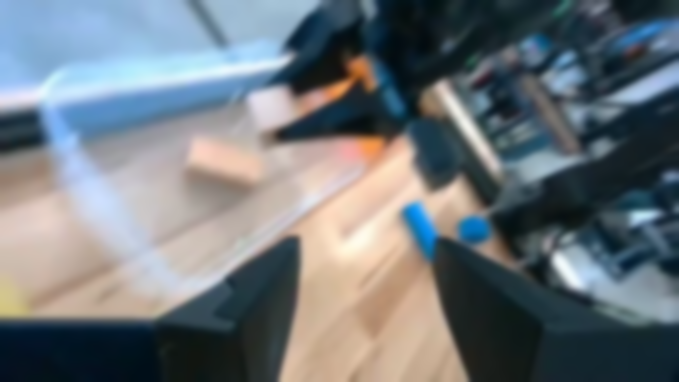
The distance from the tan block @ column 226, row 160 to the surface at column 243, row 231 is 6 centimetres.
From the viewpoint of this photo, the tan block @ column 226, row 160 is 29 centimetres away.
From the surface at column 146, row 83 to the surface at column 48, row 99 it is 7 centimetres.
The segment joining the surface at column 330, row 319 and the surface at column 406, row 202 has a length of 21 centimetres.
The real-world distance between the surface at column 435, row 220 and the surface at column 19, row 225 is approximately 43 centimetres.
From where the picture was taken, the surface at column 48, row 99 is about 17 centimetres away.
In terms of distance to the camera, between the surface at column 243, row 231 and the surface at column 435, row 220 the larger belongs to the surface at column 435, row 220.
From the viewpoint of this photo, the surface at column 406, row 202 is 46 centimetres away.
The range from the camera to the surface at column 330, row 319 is 31 centimetres.
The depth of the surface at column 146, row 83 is 23 centimetres.
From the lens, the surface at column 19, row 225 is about 20 centimetres away.
